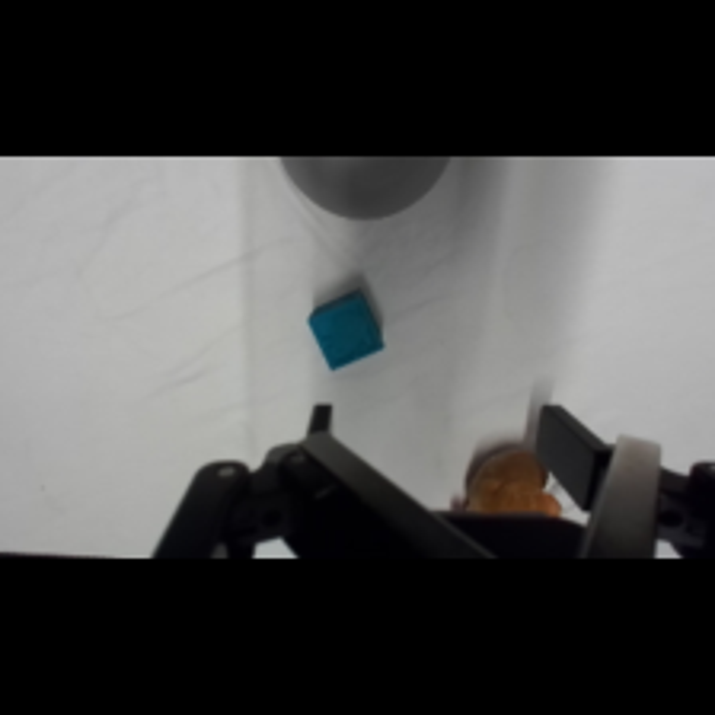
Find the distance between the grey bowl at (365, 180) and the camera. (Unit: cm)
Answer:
36.2 centimetres
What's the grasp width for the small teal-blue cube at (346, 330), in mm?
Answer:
61 millimetres
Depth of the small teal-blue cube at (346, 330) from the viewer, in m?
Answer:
0.360 metres
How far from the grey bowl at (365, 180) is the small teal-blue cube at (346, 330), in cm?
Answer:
14.2 centimetres
